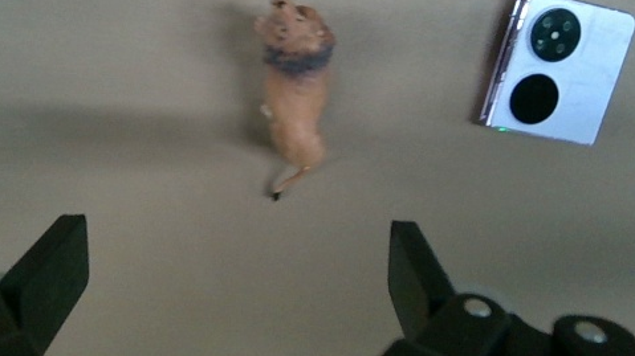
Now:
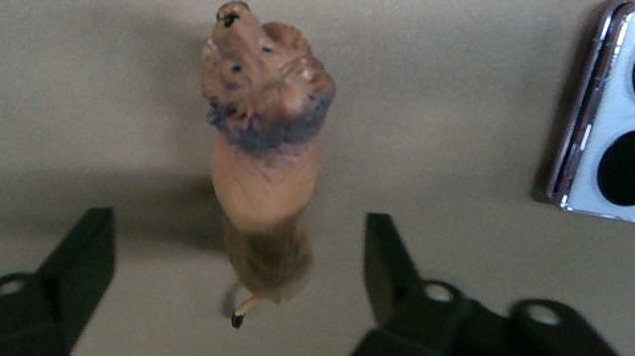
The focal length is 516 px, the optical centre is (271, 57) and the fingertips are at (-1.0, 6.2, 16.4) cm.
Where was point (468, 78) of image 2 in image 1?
[425, 41]
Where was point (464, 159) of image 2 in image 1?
[424, 94]
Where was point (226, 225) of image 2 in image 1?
[274, 125]
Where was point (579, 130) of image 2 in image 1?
[499, 74]
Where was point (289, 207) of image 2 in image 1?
[311, 110]
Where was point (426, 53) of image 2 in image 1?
[397, 25]
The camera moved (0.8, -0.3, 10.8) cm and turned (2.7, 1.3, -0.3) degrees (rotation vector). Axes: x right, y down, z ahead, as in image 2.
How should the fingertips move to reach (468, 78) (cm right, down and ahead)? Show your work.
Match in image 1: (425, 41)
Lens distortion: small
Corrected for the turn = (425, 41) rotated by (-2.7, -1.3, 0.3) degrees = (412, 66)
Parallax in x = 412 - 468 = -56 px
Pixels from centre = 412 - 271 = 141 px
Depth = (focal length × move right - pixels from centre × move ahead) / parallax = (516 × 0.8 - 141 × 10.8) / (-56) = (412.8 - 1522.8) / (-56) = -1110 / (-56) = 19.8 cm
Right of the camera = (x - centre x) × depth / focal length = (468 - 271) × 19.8 / 516 = 7.6 cm
Down from the camera = (y - centre y) × depth / focal length = (78 - 57) × 19.8 / 516 = 0.8 cm
From the fingertips = (right, down, depth) - fingertips = (7.6, 0.8, 19.8) - (-1.0, 6.2, 16.4) = (8.6, -5.4, 3.4) cm
Between the fingers? no
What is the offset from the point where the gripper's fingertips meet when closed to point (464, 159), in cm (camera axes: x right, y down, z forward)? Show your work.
Match in image 1: (424, 94)
Lens distortion: small
Corrected for the turn = (424, 94) rotated by (-2.7, -1.3, 0.3) degrees = (412, 119)
Parallax in x = 412 - 464 = -52 px
Pixels from centre = 412 - 271 = 141 px
Depth = (focal length × move right - pixels from centre × move ahead) / parallax = (516 × 0.8 - 141 × 10.8) / (-52) = (412.8 - 1522.8) / (-52) = -1110 / (-52) = 21.3 cm
Right of the camera = (x - centre x) × depth / focal length = (464 - 271) × 21.3 / 516 = 8.0 cm
Down from the camera = (y - centre y) × depth / focal length = (159 - 57) × 21.3 / 516 = 4.2 cm
From the fingertips = (right, down, depth) - fingertips = (8.0, 4.2, 21.3) - (-1.0, 6.2, 16.4) = (9.0, -2.0, 4.9) cm
Between the fingers? no
